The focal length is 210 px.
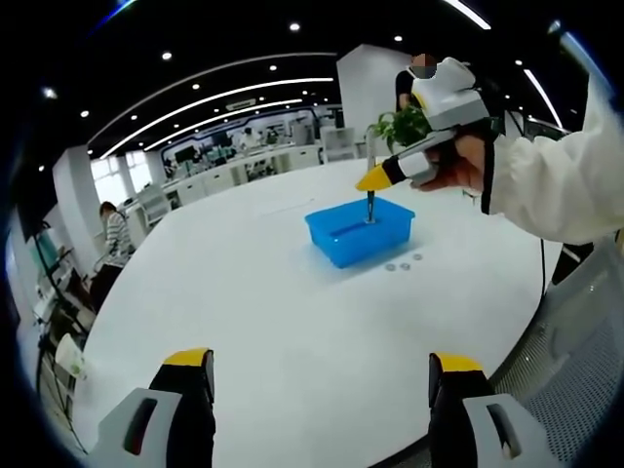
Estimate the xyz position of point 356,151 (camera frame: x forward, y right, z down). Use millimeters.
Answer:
(2706, 464, -1481)

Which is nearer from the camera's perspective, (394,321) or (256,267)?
(394,321)

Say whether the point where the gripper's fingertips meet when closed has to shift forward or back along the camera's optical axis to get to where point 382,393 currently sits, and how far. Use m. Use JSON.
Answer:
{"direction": "forward", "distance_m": 0.039}

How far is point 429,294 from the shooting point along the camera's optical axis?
0.25 meters

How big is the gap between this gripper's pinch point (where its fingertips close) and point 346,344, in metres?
0.10

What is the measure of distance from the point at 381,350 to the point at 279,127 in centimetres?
570.6

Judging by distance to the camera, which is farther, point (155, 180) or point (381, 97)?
point (155, 180)

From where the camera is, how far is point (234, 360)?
0.20 meters

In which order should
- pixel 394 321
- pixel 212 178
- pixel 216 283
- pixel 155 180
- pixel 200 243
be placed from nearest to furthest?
1. pixel 394 321
2. pixel 216 283
3. pixel 200 243
4. pixel 212 178
5. pixel 155 180

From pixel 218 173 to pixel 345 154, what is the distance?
1742 mm

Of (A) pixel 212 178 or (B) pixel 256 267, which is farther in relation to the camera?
(A) pixel 212 178

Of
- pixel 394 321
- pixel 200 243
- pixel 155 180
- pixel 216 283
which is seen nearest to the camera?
pixel 394 321

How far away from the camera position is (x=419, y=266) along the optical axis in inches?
11.60

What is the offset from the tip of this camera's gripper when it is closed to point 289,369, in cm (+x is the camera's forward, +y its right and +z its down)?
(7.4, -4.0, 6.2)

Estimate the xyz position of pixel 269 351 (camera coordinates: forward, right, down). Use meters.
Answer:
(0.209, -0.062, 0.111)

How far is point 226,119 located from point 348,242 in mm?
5847

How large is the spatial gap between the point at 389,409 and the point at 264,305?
0.671ft

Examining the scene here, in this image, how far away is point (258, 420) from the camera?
0.14m

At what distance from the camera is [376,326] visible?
22.2 centimetres

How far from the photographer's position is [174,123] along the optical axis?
366.7 cm

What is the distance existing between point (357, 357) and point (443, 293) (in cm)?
14.6

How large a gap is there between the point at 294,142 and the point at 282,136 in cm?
218.3

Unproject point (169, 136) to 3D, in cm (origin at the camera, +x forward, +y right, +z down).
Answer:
(377.3, -428.1, -322.0)

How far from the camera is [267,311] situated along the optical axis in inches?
10.29

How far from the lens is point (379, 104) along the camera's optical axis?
7.973 feet

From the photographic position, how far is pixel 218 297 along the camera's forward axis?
29.2cm

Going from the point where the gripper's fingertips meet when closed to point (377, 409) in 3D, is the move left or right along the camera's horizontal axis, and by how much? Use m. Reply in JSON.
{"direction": "right", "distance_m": 0.044}
